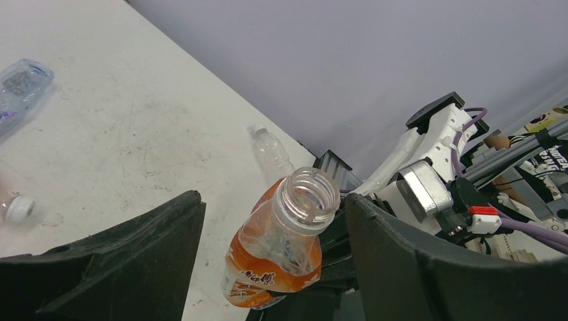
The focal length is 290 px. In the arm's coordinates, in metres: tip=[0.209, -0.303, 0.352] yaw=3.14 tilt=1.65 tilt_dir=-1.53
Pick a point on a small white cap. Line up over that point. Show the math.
Small white cap: at (18, 212)
Where the gripper would land: (272, 196)
Offset right in the image ~ -0.161 m
Offset up in the image ~ 0.091 m, after correcting for the viewing angle (in raw pixels, the point is below the landing spot)
Image right, in the arm's axes = (cos(yaw), sin(yaw)) = (cos(3.14), sin(3.14)) = (-1.000, 0.002)
Image up, in the arm's axes = (-sin(yaw), cos(yaw)) = (-0.002, -1.000)
Move = offset right * image right + offset up * image up = -0.161 * (-1.000, 0.002) + 0.091 * (-0.002, -1.000) = (0.161, -0.091) m
Goal = tip + move = (0.209, -0.303) + (0.161, -0.091) = (0.370, -0.394) m
Distance to move = sqrt(0.161**2 + (-0.091)**2) = 0.185 m
Lined up before moving (within 0.02 m)? 0.185 >= 0.02, so no
